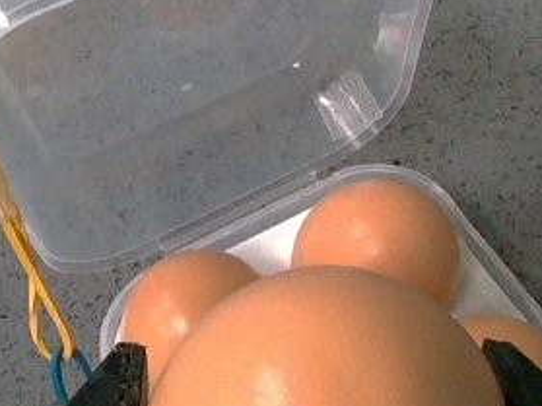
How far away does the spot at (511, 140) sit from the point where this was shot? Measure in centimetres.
26.9 centimetres.

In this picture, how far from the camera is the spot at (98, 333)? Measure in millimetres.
237 millimetres.

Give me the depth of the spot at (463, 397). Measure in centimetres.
8.1 centimetres.

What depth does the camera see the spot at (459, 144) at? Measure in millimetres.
270 millimetres.

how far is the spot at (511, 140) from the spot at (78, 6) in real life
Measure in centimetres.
18.8 centimetres.

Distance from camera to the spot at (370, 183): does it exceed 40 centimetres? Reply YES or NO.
NO.

